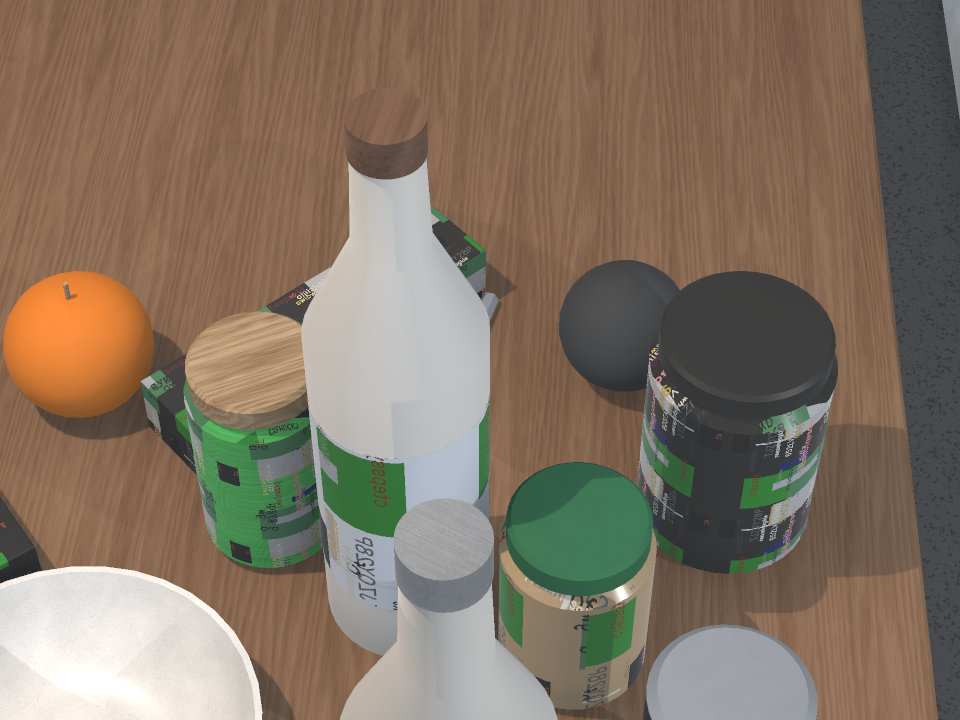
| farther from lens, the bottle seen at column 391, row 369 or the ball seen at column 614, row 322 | The ball. |
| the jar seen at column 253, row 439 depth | 87 cm. |
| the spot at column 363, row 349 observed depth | 77 cm. |
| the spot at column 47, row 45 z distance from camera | 120 cm. |
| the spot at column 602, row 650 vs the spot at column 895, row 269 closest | The spot at column 602, row 650. |
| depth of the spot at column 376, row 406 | 78 cm. |
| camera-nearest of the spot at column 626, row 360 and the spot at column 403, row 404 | The spot at column 403, row 404. |
